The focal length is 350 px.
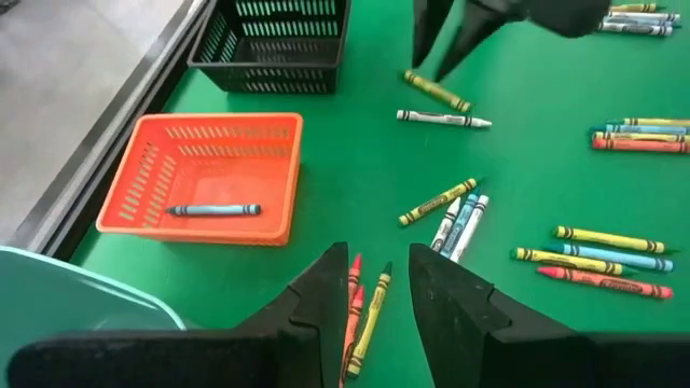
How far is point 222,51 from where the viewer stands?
0.396m

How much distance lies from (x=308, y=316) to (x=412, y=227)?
0.253 meters

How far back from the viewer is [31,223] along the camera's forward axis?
4.568 feet

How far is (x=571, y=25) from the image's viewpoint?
20.5 cm

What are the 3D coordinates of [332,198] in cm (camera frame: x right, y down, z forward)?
(-1.4, 0.1, 32.6)

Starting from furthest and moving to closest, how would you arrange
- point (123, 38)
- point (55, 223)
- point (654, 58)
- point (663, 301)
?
point (123, 38) → point (654, 58) → point (55, 223) → point (663, 301)

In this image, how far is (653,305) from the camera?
0.855 feet

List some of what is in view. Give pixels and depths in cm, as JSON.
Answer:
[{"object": "yellow crayon", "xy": [373, 316], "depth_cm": 27.1}, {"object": "orange tray", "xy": [270, 128], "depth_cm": 31.3}]

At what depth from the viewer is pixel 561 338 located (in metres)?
0.042

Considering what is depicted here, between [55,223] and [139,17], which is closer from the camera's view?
[55,223]

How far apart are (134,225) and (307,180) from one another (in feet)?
0.514

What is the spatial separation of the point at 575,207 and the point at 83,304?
40.7 centimetres

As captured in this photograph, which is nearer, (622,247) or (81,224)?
(622,247)

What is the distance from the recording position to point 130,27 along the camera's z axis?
1.889 m

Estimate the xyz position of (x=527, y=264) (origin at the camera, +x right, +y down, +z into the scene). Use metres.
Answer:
(0.146, 0.055, 0.283)

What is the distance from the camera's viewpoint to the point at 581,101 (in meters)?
0.346

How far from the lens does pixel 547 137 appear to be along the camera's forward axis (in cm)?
33.3

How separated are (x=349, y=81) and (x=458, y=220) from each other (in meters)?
0.197
